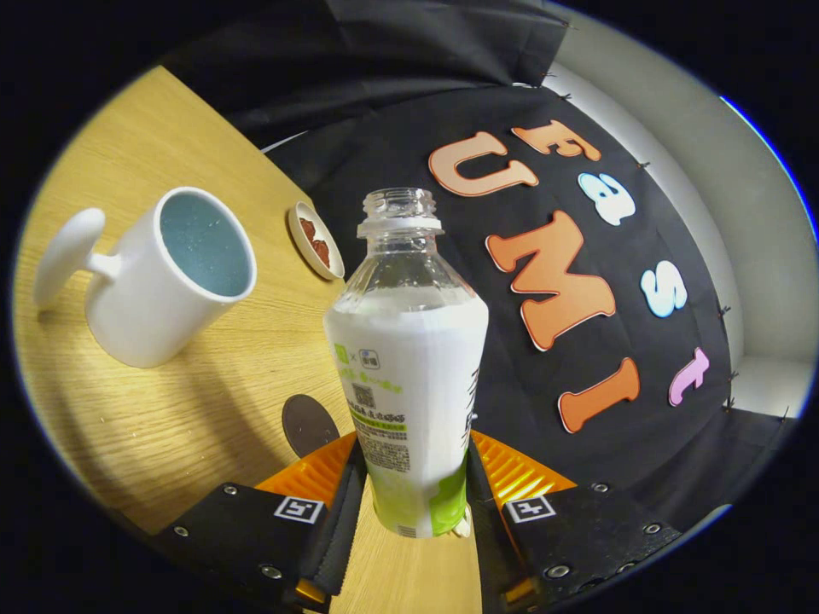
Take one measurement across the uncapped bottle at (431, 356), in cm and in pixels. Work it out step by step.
Actual size ≈ 5.0 cm
Edges: (341, 381), (483, 342)
Size in pixels = √((483 − 341)² + (381 − 342)²) = 147 px
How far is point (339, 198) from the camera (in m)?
0.738
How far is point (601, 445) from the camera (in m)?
0.594
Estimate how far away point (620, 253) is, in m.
0.660
